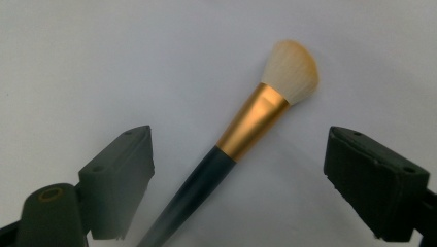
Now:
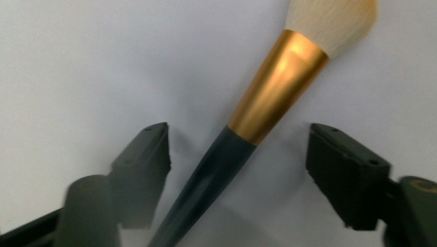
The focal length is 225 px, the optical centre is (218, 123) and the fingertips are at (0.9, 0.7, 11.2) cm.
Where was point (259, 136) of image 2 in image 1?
[239, 155]
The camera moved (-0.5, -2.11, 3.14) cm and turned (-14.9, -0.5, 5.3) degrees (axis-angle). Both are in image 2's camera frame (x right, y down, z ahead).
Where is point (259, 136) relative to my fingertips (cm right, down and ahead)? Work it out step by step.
Match in image 1: (239, 155)
Lens distortion: small
Without the rotation = (239, 155) rotated by (14.9, 0.5, -5.3) degrees = (241, 94)
Disparity in y = 94 − 136 = -42 px
Pixels from centre = 94 − 123 = -29 px
Depth = (focal length × move down − pixels from centre × move ahead) ÷ disparity = (225 × (-2.11) − (-29) × 3.14) ÷ (-42) = (-474.75 − (-91.06)) ÷ (-42) = -383.69 ÷ (-42) = 9.1 cm
Right of the camera = (x − centre x) × depth ÷ focal length = (259 − 218) × 9.1 ÷ 225 = 1.7 cm
Down from the camera = (y − centre y) × depth ÷ focal length = (136 − 123) × 9.1 ÷ 225 = 0.5 cm
Offset = (right, down, depth) − fingertips = (1.7, 0.5, 9.1) − (0.9, 0.7, 11.2) = (0.8, -0.2, -2.1) cm
Is that point where the fingertips would close? yes
